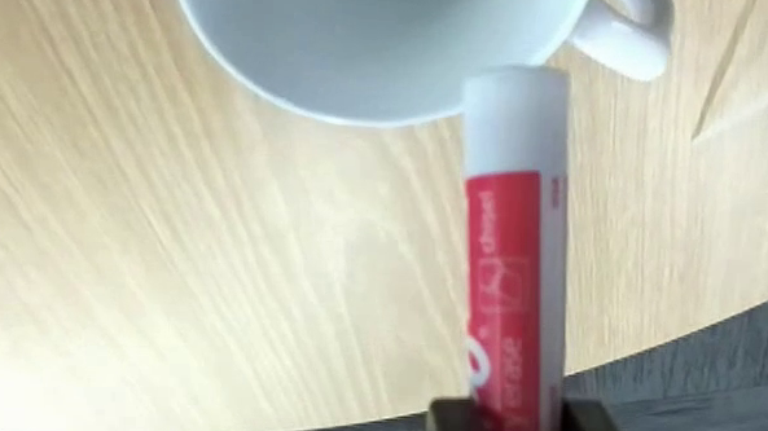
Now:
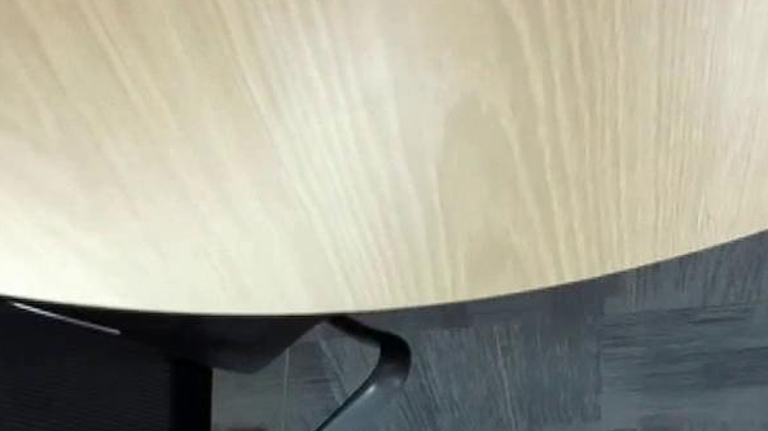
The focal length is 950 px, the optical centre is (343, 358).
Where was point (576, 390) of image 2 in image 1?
out of view
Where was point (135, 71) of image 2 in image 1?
[40, 217]
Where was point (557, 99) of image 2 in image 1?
[451, 227]
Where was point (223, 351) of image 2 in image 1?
out of view
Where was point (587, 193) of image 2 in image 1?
hidden
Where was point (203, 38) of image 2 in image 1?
[103, 184]
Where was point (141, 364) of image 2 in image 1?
out of view
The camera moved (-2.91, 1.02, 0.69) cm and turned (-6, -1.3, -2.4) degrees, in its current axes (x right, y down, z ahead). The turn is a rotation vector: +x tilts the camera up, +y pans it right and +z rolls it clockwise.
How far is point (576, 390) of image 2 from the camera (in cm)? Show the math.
In image 1: out of view, so can't triangulate
Estimated depth ≈ 224.4 cm
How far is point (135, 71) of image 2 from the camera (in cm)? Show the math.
In image 1: (40, 217)
Lens distortion: small
Corrected for the turn = (40, 217) rotated by (6, 1.3, 2.4) degrees = (66, 102)
Disparity in x = 66 - 135 = -69 px
Pixels from centre = 66 - 343 = -277 px
Depth = (focal length * move right - pixels from centre * move ahead) / disparity = (950 * (-2.91) - (-277) * 0.69) / (-69) = (-2764.5 - (-191.13)) / (-69) = -2573.37 / (-69) = 37.3 cm
